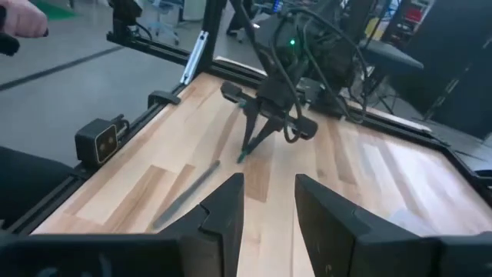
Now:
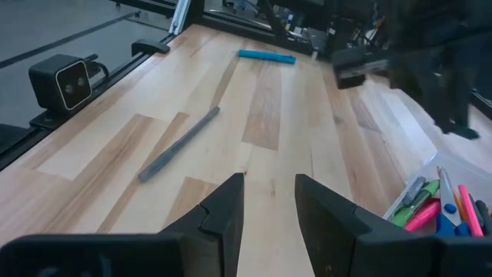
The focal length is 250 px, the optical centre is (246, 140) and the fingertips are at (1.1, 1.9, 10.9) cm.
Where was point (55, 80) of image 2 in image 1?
[94, 142]
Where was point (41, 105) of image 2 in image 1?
[79, 158]
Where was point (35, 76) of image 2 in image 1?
[80, 139]
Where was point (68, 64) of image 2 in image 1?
[104, 129]
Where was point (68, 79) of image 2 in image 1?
[103, 140]
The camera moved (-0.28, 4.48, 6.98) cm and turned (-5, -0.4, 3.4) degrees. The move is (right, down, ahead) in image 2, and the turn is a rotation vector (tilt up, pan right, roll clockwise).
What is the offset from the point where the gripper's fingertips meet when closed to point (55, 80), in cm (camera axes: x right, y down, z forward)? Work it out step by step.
Match in image 1: (94, 142)
Lens distortion: small
Without the rotation = (94, 142) rotated by (5, 0.4, -3.4) degrees = (96, 129)
Shift in y = 129 - 80 = 49 px
Pixels from centre = 129 - 140 = -11 px
Depth = (focal length × move down - pixels from centre × move ahead) / shift = (250 × 4.48 - (-11) × 6.98) / 49 = (1120 - (-76.78)) / 49 = 1196.78 / 49 = 24.4 cm
Right of the camera ≈ -18.9 cm
Down from the camera ≈ -5.9 cm
Offset = (right, down, depth) - fingertips = (-18.9, -5.9, 24.4) - (1.1, 1.9, 10.9) = (-20.0, -7.8, 13.5) cm
Would the fingertips close on that exact spot? no
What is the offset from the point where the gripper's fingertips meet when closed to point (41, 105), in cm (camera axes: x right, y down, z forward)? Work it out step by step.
Match in image 1: (79, 158)
Lens distortion: small
Without the rotation = (79, 158) rotated by (5, 0.4, -3.4) degrees = (83, 146)
Shift in x = 83 - 41 = 42 px
Pixels from centre = 83 - 246 = -163 px
Depth = (focal length × move right - pixels from centre × move ahead) / shift = (250 × (-0.28) - (-163) × 6.98) / 42 = (-70 - (-1137.74)) / 42 = 1067.74 / 42 = 25.4 cm
Right of the camera ≈ -21.2 cm
Down from the camera ≈ -3.6 cm
Offset = (right, down, depth) - fingertips = (-21.2, -3.6, 25.4) - (1.1, 1.9, 10.9) = (-22.3, -5.5, 14.5) cm
Would the fingertips close on that exact spot? no
